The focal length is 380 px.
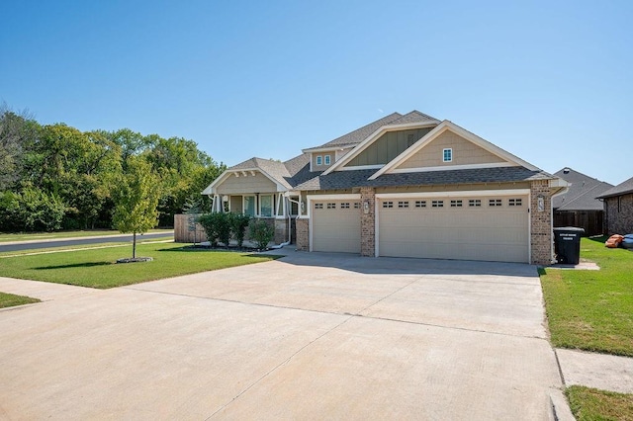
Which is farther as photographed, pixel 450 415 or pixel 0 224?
pixel 0 224

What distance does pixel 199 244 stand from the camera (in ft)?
71.7

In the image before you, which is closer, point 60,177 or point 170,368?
point 170,368

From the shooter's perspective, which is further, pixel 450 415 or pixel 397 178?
pixel 397 178

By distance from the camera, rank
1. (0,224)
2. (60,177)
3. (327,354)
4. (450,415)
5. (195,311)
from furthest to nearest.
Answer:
(60,177) > (0,224) > (195,311) > (327,354) > (450,415)

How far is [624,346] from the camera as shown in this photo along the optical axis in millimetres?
5008

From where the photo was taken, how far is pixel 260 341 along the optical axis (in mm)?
5453

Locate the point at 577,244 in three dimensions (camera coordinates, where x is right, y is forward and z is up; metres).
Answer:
(8.76, 12.93, -1.15)

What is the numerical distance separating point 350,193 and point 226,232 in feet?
24.8

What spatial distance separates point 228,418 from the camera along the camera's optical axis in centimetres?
342

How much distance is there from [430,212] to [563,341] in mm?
9900

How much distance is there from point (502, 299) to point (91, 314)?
8034mm

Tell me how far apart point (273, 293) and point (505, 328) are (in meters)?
4.81

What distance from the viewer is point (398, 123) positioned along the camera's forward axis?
17828mm

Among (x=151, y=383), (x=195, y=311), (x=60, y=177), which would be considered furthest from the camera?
(x=60, y=177)

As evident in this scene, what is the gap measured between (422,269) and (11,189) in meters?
44.4

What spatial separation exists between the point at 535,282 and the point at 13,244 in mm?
28558

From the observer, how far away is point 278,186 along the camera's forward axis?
2248 cm

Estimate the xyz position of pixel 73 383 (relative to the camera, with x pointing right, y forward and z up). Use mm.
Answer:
(-2651, 4199, -1895)

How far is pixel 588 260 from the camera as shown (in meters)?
14.2

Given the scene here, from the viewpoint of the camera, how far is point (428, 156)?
15.4 m

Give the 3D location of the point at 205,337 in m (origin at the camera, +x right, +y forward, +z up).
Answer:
(-1.64, 5.66, -1.87)

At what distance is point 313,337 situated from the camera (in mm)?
5586
